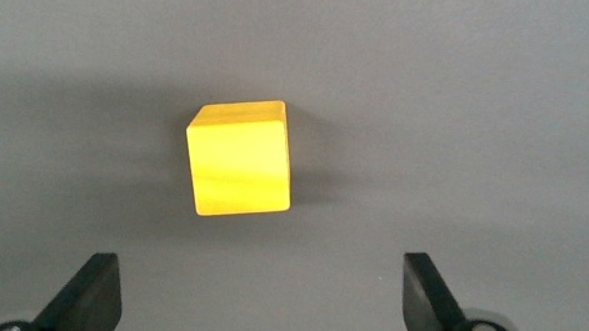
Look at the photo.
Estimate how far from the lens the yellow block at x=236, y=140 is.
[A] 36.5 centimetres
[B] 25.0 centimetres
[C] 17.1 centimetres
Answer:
[B] 25.0 centimetres
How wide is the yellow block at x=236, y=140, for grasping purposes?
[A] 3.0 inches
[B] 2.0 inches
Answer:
[B] 2.0 inches
